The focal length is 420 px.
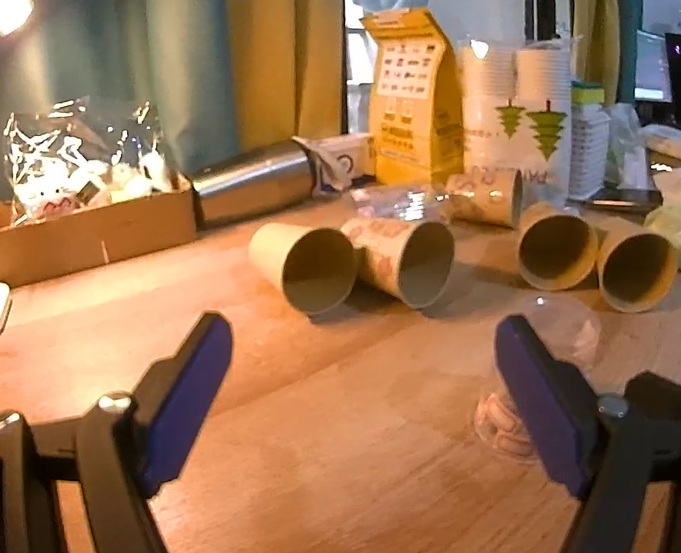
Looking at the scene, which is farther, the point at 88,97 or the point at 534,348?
the point at 88,97

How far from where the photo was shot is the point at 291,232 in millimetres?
322

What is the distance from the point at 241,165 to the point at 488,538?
469 millimetres

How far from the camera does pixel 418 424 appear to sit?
0.746ft

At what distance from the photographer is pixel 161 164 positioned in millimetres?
468

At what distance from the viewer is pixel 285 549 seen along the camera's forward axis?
0.522 feet

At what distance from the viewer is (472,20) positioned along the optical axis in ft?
5.68

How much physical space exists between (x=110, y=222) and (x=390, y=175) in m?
0.40

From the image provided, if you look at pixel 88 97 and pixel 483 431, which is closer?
pixel 483 431

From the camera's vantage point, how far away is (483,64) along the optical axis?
44.6 centimetres

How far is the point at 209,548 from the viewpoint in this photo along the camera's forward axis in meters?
0.16

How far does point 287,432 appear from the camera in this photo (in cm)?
22.6

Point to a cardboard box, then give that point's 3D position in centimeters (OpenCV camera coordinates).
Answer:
(85, 229), at (-27.0, -3.9, 38.0)

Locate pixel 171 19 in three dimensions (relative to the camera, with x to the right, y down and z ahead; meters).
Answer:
(-0.204, -0.291, 0.391)

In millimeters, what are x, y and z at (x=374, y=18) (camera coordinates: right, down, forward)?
(45, -350, 492)

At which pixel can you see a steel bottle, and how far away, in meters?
(255,182), 0.499 meters

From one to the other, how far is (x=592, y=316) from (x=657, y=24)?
2.10 metres

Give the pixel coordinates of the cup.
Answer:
(561, 338)

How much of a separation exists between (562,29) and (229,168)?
112.7 cm

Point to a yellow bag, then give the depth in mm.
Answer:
(411, 107), 521 mm
